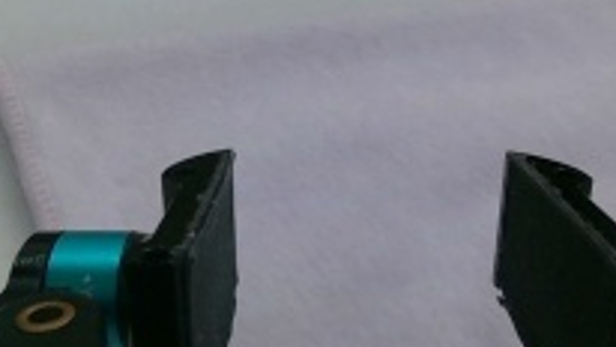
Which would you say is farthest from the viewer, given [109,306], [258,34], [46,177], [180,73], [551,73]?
[551,73]

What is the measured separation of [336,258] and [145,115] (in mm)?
78

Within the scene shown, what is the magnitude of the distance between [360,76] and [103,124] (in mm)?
101

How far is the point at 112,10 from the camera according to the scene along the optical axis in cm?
24.4

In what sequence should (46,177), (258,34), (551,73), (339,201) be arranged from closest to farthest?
(46,177) < (339,201) < (258,34) < (551,73)

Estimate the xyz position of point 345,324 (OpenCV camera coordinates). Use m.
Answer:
(0.010, 0.042, 0.179)

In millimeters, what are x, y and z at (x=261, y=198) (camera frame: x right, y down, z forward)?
(-14, 8, 201)

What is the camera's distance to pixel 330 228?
0.656 ft

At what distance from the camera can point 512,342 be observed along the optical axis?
0.19m

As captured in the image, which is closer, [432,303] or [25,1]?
[432,303]

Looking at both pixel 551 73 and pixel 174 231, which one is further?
pixel 551 73

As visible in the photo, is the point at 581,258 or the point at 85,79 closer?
the point at 581,258

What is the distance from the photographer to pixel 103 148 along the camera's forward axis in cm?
19.9

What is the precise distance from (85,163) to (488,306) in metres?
0.13

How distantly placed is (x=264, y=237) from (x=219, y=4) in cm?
11.6

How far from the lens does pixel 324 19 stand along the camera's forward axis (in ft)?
0.90

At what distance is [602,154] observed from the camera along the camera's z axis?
26.0 cm

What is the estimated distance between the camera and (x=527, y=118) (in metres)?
0.26

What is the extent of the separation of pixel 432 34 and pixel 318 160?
4.11 inches

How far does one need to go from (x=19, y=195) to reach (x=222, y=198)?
0.372ft

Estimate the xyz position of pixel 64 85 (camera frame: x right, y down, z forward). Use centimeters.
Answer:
(-8.0, -2.9, 21.1)

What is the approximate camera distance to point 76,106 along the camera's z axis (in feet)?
0.68

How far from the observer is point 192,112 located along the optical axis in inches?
8.60
